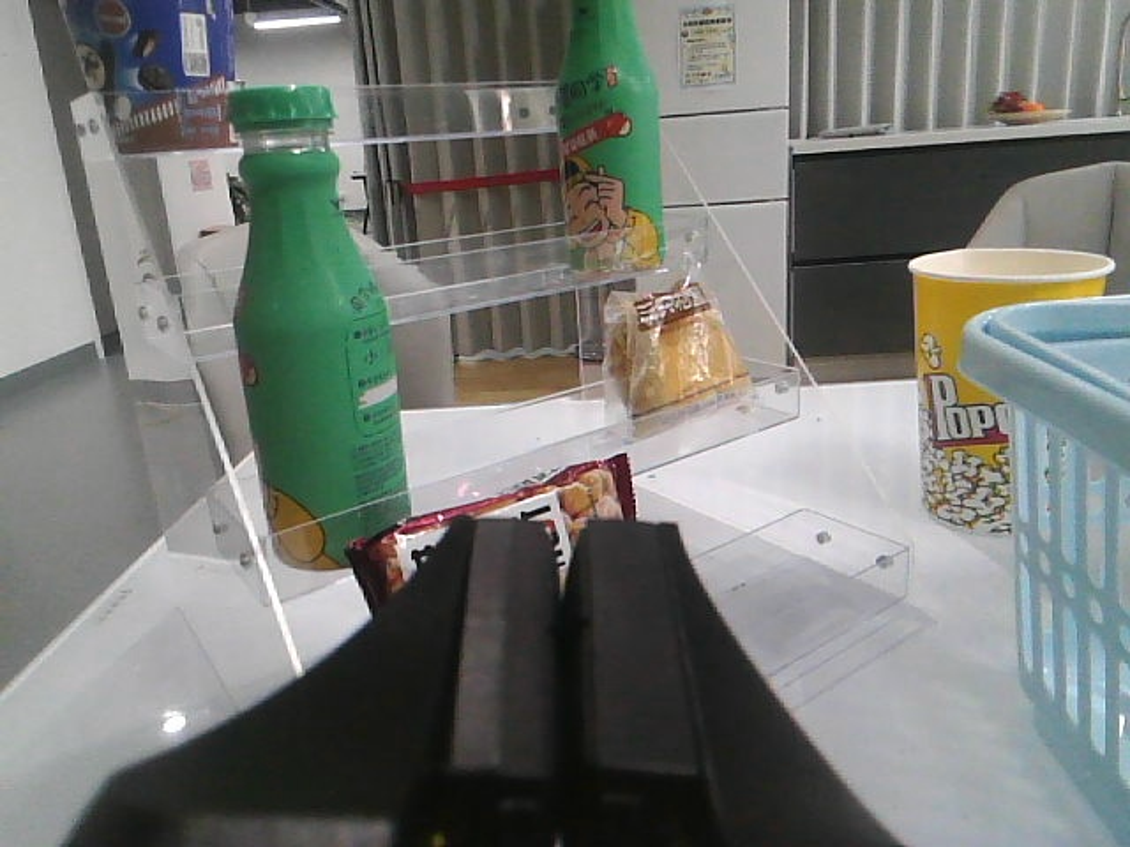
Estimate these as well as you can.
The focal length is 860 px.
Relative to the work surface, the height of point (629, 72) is 0.312 m.
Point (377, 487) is 0.135 m above the work surface.
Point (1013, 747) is 0.000 m above the work surface.
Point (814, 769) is 0.227 m above the work surface.
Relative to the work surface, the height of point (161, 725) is 0.000 m.
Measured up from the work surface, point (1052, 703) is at 0.025 m.
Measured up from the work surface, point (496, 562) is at 0.231 m.
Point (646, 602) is 0.230 m above the work surface.
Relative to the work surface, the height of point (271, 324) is 0.212 m.
